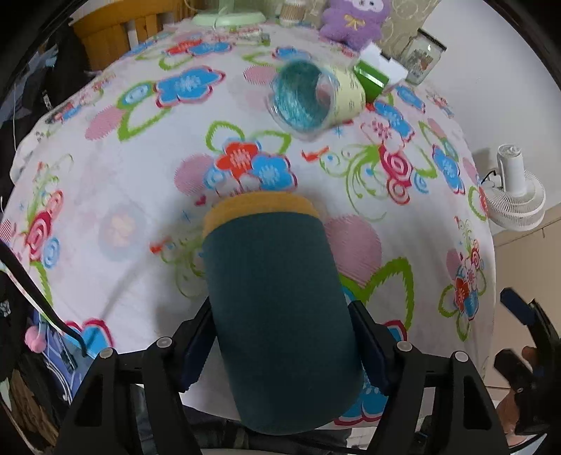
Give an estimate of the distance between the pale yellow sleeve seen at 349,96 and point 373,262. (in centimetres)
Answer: 14.2
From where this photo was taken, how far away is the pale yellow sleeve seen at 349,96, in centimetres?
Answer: 14.5
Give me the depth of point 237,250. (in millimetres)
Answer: 77
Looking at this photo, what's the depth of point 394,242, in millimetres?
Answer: 171
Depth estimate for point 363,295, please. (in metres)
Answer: 0.152
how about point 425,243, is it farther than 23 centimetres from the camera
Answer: No.
